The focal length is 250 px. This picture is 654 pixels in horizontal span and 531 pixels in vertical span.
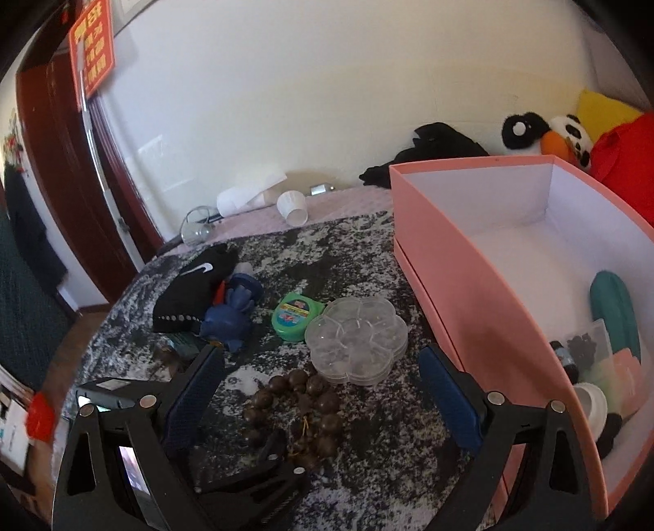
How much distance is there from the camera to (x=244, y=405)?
8.91 inches

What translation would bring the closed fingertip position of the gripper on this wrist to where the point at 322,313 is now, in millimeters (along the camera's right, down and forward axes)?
(1, 5, 162)

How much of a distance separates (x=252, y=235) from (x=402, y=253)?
1.055 feet

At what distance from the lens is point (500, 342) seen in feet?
0.38

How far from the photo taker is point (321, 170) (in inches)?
24.53

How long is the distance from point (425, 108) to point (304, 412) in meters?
0.66

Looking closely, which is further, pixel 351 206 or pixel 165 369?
pixel 351 206

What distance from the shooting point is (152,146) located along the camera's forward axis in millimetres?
599

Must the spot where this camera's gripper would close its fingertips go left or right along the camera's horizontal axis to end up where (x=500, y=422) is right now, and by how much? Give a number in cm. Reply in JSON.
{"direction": "right", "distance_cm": 5.3}

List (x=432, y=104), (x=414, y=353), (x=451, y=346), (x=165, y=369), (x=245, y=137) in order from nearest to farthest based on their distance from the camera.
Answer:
(x=451, y=346) < (x=414, y=353) < (x=165, y=369) < (x=432, y=104) < (x=245, y=137)

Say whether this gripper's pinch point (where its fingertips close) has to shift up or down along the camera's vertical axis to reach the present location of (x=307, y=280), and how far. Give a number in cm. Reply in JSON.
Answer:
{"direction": "up", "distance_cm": 3.3}

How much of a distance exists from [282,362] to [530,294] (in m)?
0.30

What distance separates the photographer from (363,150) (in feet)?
1.88

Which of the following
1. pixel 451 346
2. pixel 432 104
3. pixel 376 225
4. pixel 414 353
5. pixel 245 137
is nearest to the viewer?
pixel 451 346

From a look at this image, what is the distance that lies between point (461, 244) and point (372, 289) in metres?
0.17

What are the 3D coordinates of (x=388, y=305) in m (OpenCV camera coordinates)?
(0.075, 0.030, 0.270)

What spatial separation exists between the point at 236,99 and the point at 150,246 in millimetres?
684

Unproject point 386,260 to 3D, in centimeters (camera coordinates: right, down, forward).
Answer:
(8.9, -2.3, 33.6)

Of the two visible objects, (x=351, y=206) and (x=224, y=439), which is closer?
(x=224, y=439)

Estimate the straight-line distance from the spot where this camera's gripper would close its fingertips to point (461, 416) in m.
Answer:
0.08

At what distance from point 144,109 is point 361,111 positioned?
672 mm

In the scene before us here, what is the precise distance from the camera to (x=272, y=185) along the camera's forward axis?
587mm

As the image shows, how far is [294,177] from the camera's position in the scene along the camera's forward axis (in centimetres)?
64.4

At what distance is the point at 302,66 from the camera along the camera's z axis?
44.1cm

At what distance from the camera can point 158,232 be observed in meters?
0.84

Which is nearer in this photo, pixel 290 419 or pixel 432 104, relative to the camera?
pixel 290 419

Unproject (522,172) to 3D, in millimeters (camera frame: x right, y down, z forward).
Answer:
(286, -150, 248)
